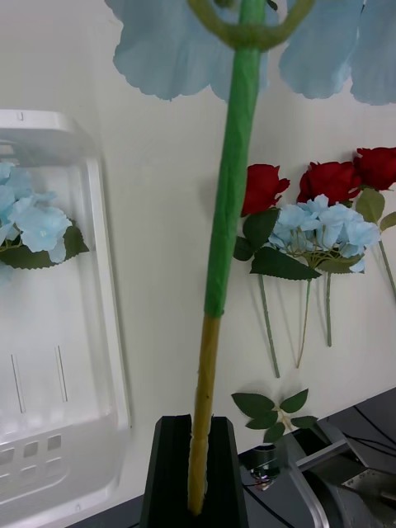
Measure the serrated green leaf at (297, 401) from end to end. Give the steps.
True span ≈ 4.6 cm
Opposite edges: (282, 409), (307, 397)
Span in the image = √((307 - 282)² + (409 - 397)²) = 28 px
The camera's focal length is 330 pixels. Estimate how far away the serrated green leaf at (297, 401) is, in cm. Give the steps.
Depth = focal length · true span / span in the image = 330 · 4.6 / 28 = 54.2 cm
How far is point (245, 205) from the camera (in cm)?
41.8
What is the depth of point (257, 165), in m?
0.417
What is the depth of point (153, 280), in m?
0.436
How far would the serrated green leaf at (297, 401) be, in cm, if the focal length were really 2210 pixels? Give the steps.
Depth = focal length · true span / span in the image = 2210 · 4.6 / 28 = 363.1 cm
